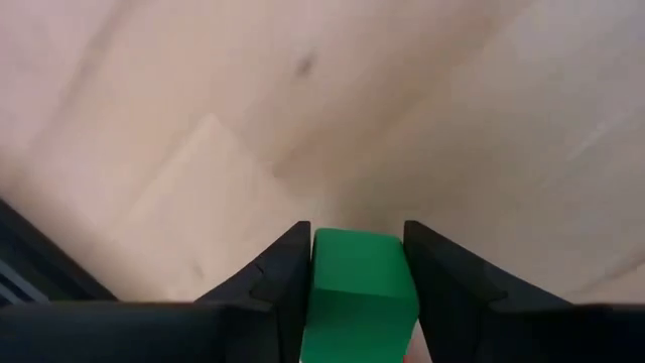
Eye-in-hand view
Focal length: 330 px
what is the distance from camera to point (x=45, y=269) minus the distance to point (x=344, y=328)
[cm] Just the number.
6.6
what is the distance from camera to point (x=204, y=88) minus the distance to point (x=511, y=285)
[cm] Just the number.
5.1
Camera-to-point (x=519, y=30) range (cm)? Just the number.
9.2
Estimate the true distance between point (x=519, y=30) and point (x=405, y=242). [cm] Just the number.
6.9
